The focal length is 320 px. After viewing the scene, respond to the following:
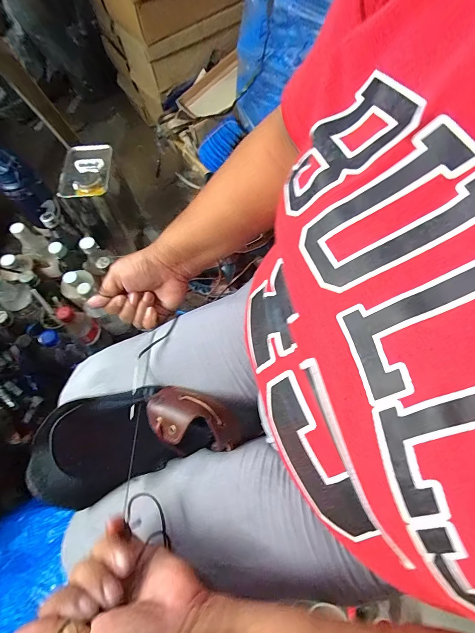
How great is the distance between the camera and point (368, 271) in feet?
0.495

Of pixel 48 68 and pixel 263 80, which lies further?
pixel 48 68

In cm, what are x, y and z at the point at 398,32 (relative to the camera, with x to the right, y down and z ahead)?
(6.9, -12.1, 14.1)

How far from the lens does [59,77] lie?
1235 mm

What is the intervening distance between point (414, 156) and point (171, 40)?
0.956 m

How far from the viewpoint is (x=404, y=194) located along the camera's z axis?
0.466 ft

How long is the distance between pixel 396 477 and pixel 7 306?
2.814 feet

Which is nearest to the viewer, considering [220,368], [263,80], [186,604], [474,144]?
[474,144]

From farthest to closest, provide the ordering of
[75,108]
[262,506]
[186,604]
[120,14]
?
[75,108], [120,14], [262,506], [186,604]

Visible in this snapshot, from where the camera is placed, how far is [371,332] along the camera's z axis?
14.9 cm

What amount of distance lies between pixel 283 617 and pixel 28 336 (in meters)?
0.674

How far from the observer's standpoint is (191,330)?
1.177 ft

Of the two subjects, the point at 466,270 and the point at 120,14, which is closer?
the point at 466,270

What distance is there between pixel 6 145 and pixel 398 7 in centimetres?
157.6

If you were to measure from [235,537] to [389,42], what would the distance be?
0.341 m

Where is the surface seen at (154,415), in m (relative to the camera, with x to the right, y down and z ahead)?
(-0.080, 0.098, 0.315)

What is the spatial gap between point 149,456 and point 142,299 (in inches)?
7.07

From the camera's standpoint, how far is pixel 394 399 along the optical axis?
0.450 feet

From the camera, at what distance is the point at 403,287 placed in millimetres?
141

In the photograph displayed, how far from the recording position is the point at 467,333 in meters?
0.123

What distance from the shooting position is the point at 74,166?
2.547 feet

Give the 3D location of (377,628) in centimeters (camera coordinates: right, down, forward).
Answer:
(8.8, 19.6, 19.0)

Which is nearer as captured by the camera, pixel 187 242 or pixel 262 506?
pixel 262 506
